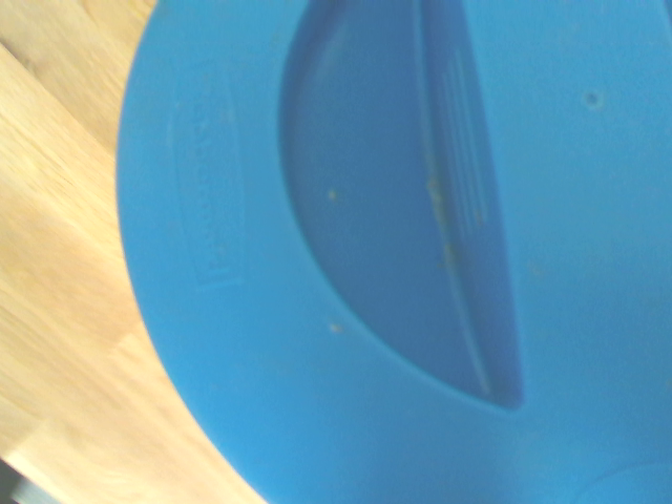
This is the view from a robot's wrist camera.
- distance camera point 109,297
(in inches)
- ~17.2 in
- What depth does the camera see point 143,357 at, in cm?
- ~44.8 cm
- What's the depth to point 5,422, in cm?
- ~44.3 cm
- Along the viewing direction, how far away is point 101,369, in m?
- ~0.445 m
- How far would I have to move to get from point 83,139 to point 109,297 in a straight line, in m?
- ~0.107 m
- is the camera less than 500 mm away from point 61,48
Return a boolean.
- true
